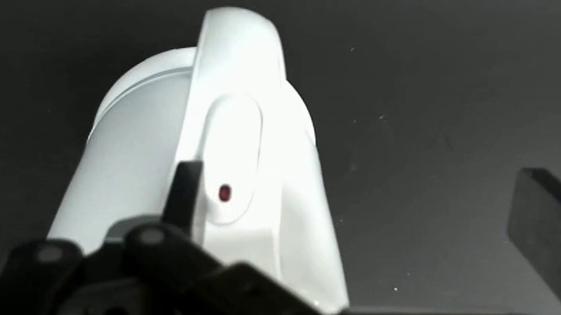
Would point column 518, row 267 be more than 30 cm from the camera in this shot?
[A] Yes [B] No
A
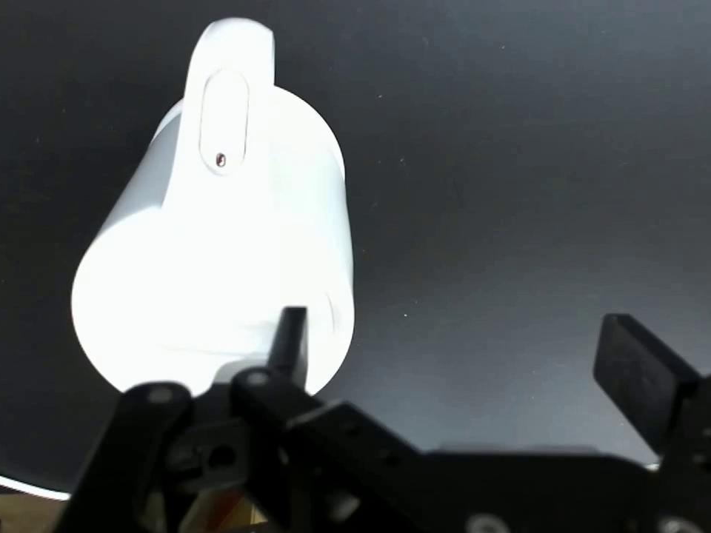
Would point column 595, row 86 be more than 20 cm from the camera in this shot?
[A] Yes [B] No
A
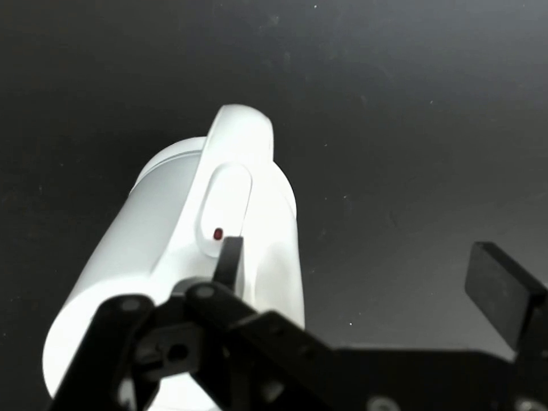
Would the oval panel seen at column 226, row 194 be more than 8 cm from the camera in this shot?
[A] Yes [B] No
A
